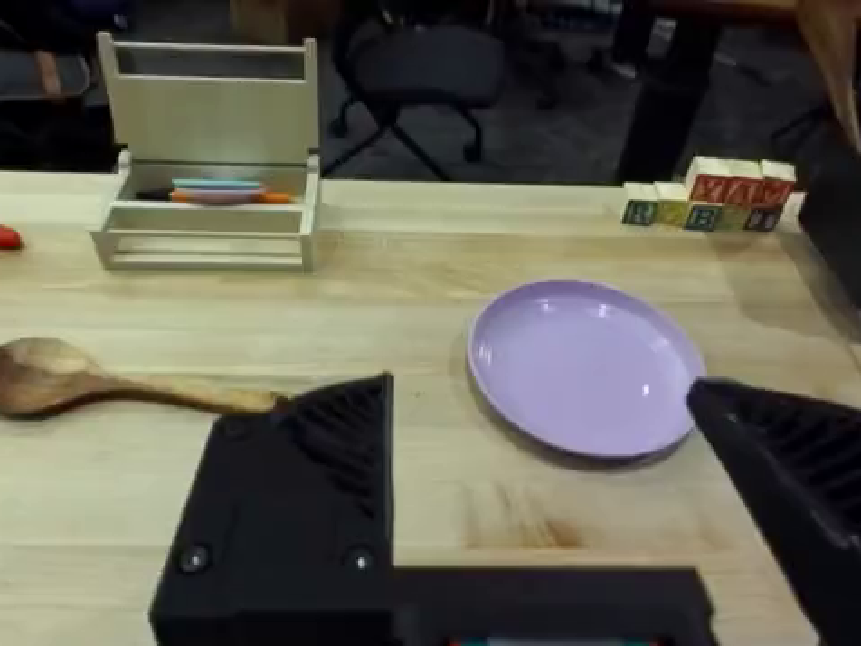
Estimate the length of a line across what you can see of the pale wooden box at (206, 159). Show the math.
True size ≈ 19.6 cm
Edges: (203, 268), (211, 45)
Size in pixels = √((211 - 203)² + (268 - 45)²) = 223 px
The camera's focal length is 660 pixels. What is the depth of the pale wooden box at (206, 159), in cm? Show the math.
Depth = focal length × true size / size in pixels = 660 × 19.6 / 223 = 58.0 cm
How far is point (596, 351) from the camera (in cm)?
52.7
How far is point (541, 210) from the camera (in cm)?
66.7
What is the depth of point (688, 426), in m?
0.46
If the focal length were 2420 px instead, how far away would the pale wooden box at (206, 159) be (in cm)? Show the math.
Depth = focal length × true size / size in pixels = 2420 × 19.6 / 223 = 212.7 cm
